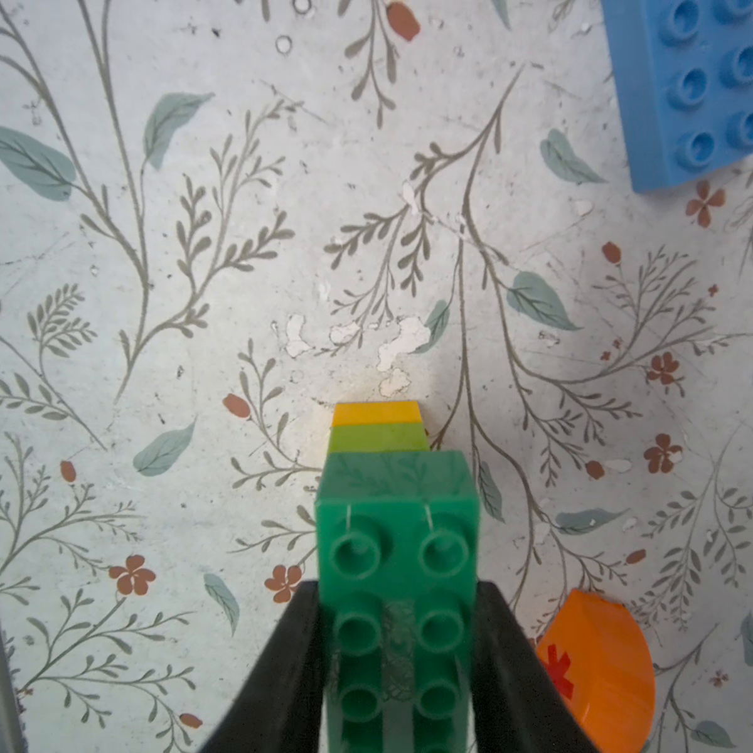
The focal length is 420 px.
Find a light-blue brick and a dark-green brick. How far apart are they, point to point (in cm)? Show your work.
Light-blue brick: pixel (689, 91), depth ≈ 12.6 cm
Dark-green brick: pixel (399, 515), depth ≈ 7.8 cm
Gap in the image plane ≈ 13.5 cm
Depth gap = 12.6 - 7.8 = 4.8 cm
Straight-line distance = √(gap in the image plane² + depth gap²) = √(13.5² + 4.8²) = 14.3 cm
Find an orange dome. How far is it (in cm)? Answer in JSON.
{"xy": [598, 672], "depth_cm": 17.1}
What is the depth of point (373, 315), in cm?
15.5
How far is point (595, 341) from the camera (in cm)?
16.3
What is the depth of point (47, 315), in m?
0.147
